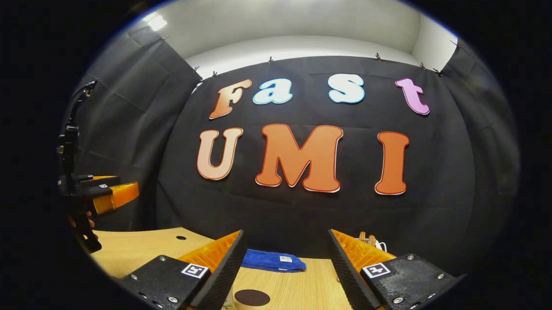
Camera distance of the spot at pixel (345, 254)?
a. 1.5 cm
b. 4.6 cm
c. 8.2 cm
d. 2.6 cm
c

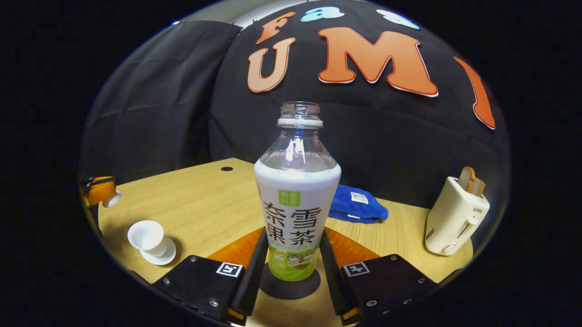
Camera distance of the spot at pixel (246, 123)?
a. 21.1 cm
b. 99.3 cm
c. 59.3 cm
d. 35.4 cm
c

